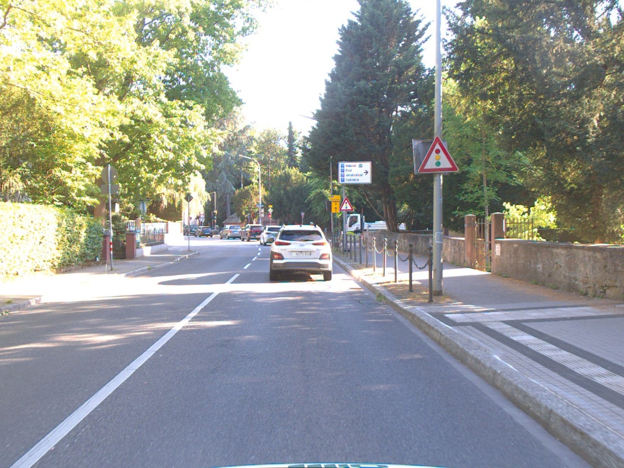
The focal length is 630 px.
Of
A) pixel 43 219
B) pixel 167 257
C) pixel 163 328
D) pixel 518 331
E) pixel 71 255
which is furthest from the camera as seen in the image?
pixel 167 257

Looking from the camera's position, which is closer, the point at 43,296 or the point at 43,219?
the point at 43,296

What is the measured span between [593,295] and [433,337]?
451cm

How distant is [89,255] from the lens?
23384mm

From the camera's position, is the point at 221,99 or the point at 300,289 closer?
the point at 300,289

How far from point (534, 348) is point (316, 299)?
6.57m

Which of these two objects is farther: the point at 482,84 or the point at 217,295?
the point at 482,84

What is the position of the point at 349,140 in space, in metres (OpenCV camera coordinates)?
(2.36, -5.65, 40.19)

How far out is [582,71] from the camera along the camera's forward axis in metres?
13.2

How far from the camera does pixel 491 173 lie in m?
28.3

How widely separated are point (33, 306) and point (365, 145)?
3008 centimetres

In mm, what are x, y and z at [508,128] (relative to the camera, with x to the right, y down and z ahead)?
(4967, -2537, 15946)

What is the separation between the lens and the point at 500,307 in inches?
410

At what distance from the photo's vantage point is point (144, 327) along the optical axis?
372 inches

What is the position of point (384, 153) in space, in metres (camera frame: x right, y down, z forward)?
(4.79, -5.05, 41.64)

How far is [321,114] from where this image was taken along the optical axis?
41.7 metres

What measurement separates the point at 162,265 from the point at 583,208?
17129 millimetres

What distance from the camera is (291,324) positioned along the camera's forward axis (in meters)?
9.81

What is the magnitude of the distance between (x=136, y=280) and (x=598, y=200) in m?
12.8

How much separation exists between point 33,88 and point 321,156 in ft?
79.2

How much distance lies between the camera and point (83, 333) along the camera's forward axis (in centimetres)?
908

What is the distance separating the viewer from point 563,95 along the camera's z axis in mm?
14382

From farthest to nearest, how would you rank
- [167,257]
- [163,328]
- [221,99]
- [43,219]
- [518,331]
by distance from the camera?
[221,99]
[167,257]
[43,219]
[163,328]
[518,331]
